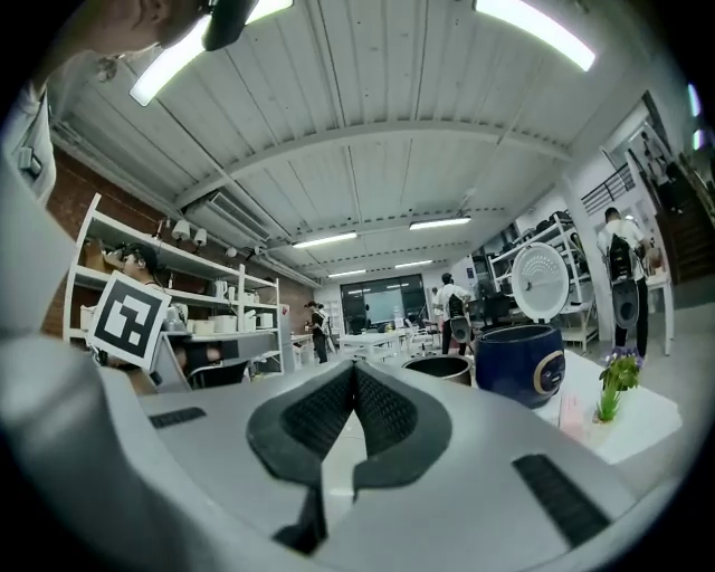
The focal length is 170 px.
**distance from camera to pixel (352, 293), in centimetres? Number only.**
527.6

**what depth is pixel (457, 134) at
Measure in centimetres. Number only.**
126.3

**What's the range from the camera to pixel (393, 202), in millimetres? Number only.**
2727

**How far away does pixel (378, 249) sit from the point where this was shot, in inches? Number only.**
182.8

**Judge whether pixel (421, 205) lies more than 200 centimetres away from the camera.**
yep

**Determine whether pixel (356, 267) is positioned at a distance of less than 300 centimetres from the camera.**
nope

